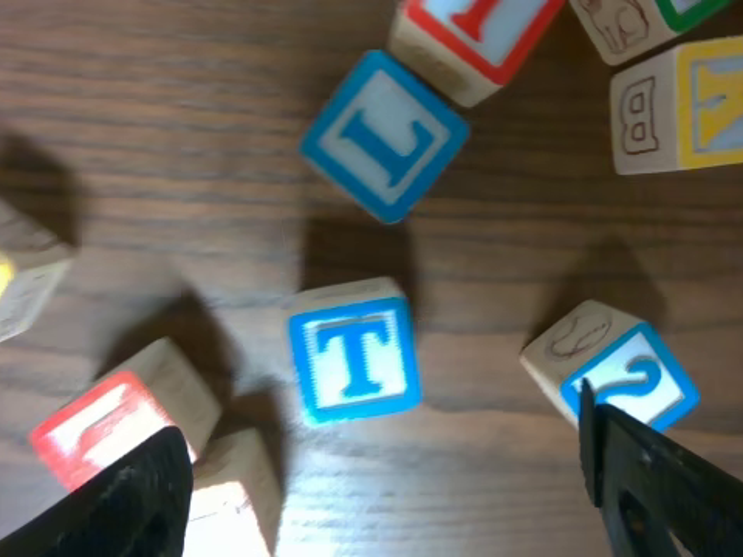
Query: Self-check: in my camera frame, up or down to aim at the block at x=387, y=133? Format: JSON
Result: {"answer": "up"}
Query: Does the direction the gripper faces take it within 30 millimetres of the blue-edged cube at x=350, y=317? Format: JSON
Result: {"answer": true}
Query: My fingers vs the block at x=387, y=133: how far apart, left to right? I need it in mm. Format: JSON Count right as positive.
Result: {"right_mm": 3}
